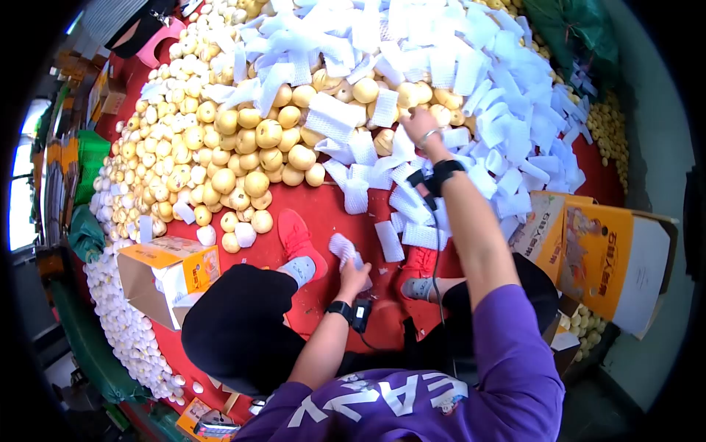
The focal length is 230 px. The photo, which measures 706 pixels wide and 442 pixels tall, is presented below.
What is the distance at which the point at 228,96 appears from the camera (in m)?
0.450

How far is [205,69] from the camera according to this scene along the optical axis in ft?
1.709

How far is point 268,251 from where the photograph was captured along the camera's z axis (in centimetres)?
67.7

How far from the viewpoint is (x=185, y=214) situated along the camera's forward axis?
0.629 m

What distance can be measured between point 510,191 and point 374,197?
0.421 metres

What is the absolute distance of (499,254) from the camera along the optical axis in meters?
0.257

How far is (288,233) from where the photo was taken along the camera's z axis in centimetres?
62.0

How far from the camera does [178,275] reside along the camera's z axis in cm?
46.8

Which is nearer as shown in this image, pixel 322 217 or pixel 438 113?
pixel 438 113

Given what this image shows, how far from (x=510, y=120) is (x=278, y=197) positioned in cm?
71.0

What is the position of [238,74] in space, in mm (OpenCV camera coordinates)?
(-317, -396, 450)

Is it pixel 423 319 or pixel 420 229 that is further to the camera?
pixel 423 319

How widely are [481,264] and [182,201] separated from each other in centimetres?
86.4

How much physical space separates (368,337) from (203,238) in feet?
1.983

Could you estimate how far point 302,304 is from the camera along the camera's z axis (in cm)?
69.9

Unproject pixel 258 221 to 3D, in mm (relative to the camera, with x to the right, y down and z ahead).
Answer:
(-291, -1, 626)

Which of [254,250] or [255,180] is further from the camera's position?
[254,250]

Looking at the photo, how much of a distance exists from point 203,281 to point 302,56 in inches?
27.68

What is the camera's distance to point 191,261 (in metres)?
0.531

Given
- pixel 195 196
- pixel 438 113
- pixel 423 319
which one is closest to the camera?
pixel 438 113

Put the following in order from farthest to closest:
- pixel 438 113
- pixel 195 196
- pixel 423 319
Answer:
1. pixel 423 319
2. pixel 195 196
3. pixel 438 113

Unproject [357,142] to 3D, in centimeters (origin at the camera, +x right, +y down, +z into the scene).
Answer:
(0.1, -20.4, 56.0)

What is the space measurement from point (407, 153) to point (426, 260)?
11.56 inches
